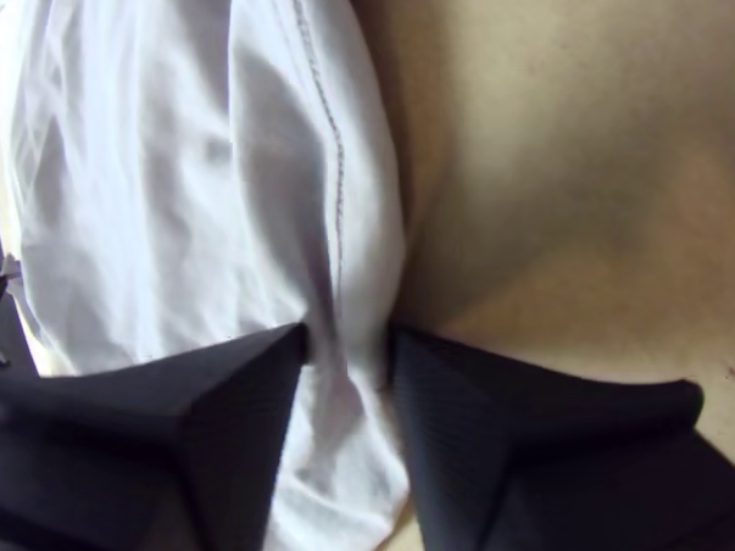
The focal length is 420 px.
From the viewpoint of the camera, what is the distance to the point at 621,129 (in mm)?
71

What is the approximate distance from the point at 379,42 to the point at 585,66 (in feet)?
0.165

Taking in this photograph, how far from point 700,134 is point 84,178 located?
10.63 inches

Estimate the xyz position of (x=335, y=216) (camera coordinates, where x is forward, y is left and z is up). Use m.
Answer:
(0.101, 0.008, 0.014)

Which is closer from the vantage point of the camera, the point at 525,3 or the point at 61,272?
the point at 525,3

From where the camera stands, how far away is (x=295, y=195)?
0.349ft

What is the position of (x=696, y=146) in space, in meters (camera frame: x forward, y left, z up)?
(0.062, -0.067, 0.023)

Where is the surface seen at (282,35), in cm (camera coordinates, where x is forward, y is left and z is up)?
(8.8, 2.0, 5.8)

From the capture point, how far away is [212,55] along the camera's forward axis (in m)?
0.108

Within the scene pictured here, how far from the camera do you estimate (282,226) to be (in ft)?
0.356

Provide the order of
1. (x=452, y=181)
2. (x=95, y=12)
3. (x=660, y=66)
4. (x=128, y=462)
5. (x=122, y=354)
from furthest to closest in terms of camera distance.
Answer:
(x=122, y=354) → (x=95, y=12) → (x=452, y=181) → (x=660, y=66) → (x=128, y=462)

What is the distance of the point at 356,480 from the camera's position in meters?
0.133

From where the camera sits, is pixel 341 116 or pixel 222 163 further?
pixel 222 163

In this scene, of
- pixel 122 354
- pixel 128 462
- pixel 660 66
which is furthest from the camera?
pixel 122 354

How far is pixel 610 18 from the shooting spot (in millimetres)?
63

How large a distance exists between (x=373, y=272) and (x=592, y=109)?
0.063 m

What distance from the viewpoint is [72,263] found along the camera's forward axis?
8.98 inches

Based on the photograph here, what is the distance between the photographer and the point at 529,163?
0.275 ft

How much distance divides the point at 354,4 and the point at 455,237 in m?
0.066

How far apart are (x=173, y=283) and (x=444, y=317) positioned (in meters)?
0.105

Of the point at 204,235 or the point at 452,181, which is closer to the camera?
the point at 452,181

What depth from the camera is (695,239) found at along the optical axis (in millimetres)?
68

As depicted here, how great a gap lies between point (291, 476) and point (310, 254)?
0.090 metres
